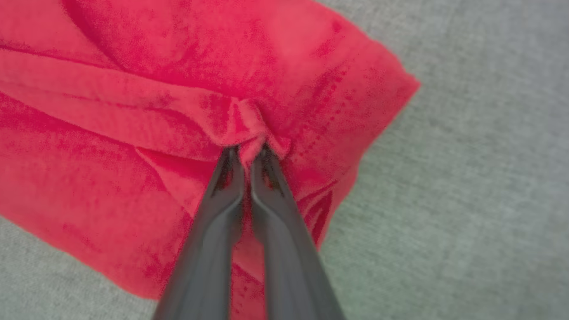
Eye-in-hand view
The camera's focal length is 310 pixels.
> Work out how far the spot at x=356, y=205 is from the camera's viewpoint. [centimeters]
It's 11.0 cm away.
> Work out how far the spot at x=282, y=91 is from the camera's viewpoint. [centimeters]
It's 9.8 cm away.
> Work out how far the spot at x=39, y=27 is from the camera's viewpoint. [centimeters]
It's 9.6 cm away.
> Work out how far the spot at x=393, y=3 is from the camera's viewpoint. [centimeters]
It's 10.3 cm away.
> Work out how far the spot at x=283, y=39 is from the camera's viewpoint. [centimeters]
It's 9.8 cm away.
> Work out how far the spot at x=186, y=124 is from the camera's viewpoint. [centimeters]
It's 10.2 cm away.
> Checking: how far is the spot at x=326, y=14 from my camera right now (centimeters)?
Roughly 9.9 cm.
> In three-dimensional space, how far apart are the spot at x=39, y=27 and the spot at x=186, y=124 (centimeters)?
About 6.6 cm, straight-line.
